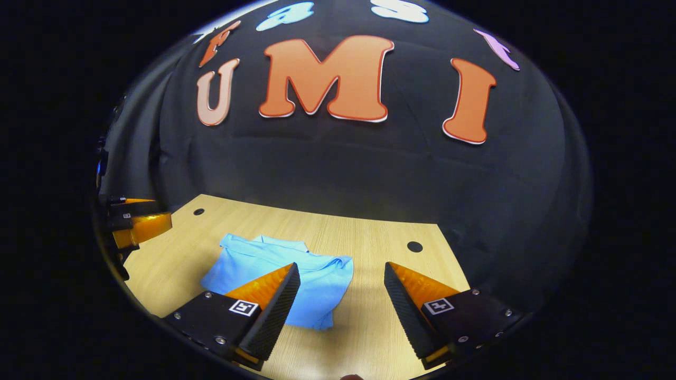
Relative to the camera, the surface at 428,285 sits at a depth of 9.3 centimetres.
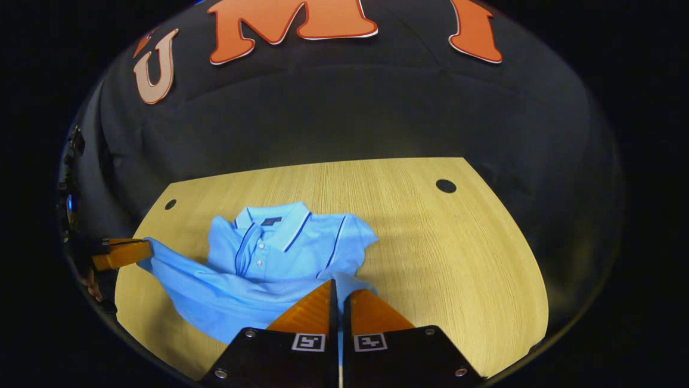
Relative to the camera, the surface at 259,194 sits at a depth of 43.7 centimetres.
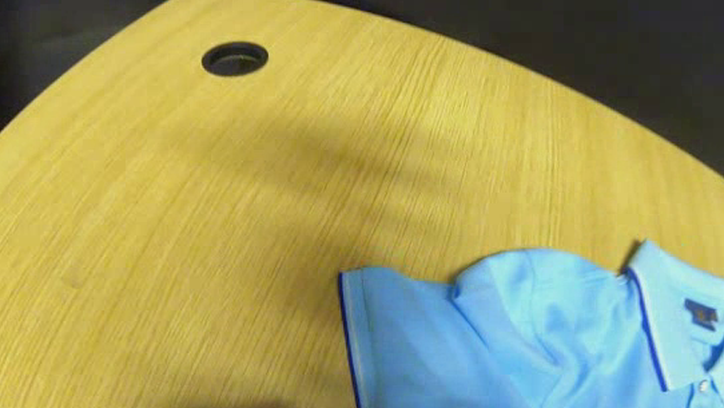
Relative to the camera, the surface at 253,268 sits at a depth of 23.1 centimetres.
